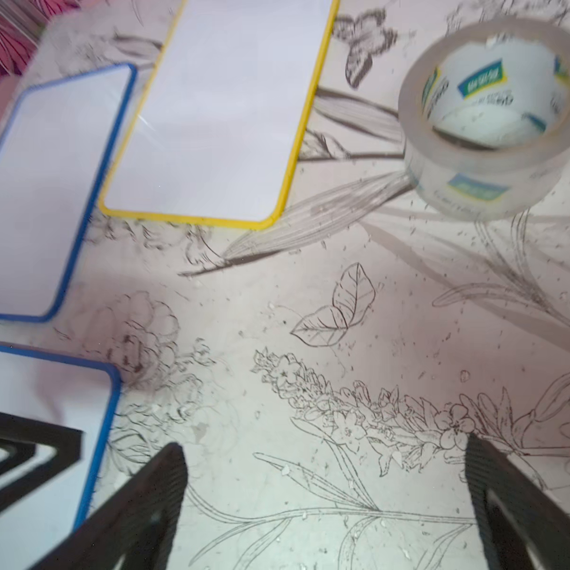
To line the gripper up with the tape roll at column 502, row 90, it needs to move 0.120 m right.
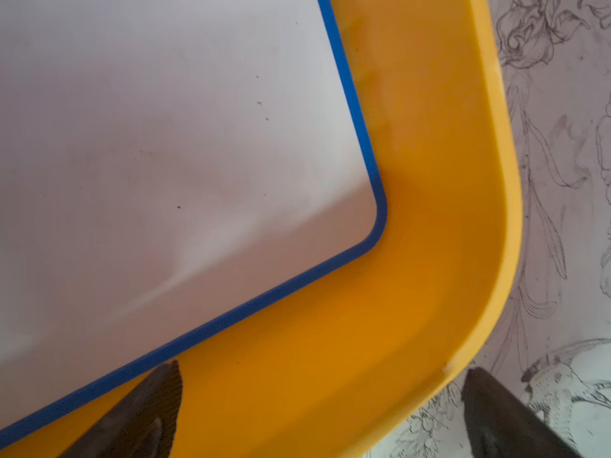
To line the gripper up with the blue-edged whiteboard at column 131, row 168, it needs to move 0.076 m left.
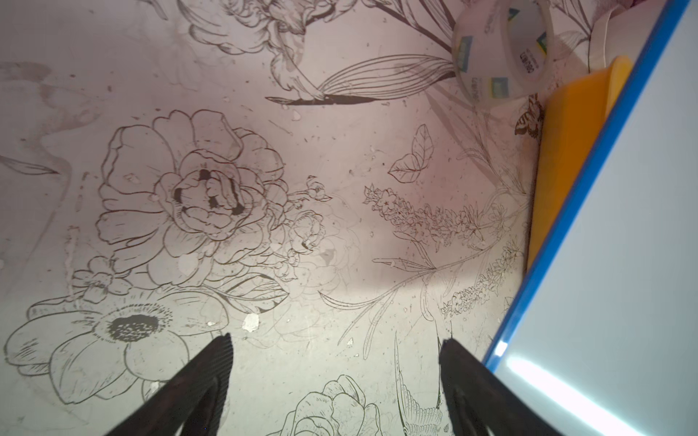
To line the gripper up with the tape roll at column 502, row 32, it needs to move 0.149 m right.
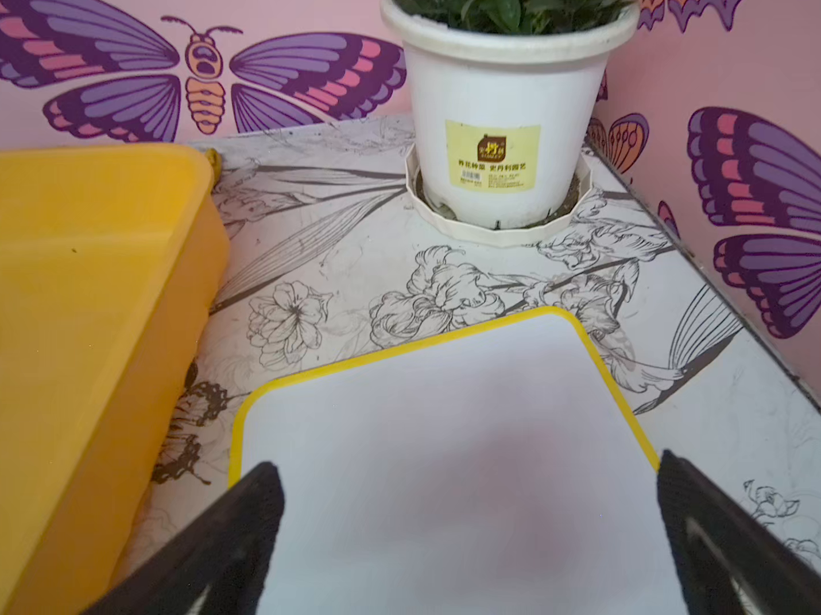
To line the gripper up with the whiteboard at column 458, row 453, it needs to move 0.007 m left.
